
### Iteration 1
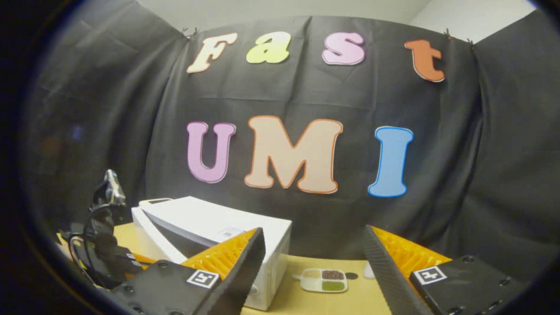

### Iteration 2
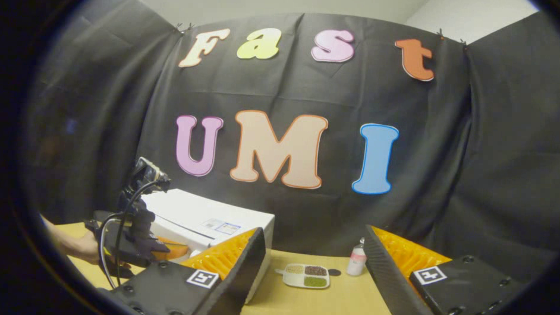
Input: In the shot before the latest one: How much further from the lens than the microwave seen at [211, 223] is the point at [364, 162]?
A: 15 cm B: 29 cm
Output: A
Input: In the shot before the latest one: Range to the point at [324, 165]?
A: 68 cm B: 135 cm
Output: A
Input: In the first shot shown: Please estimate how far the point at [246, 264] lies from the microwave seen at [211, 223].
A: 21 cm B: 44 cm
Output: B
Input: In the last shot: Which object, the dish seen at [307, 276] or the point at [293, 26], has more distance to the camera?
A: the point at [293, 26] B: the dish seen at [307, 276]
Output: A
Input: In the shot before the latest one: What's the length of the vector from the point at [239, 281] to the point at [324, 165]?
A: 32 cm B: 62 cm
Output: B
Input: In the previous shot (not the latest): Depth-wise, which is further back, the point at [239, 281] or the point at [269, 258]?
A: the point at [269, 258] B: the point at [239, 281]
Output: A
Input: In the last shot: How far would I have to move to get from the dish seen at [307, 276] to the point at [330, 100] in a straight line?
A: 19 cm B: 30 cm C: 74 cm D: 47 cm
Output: C
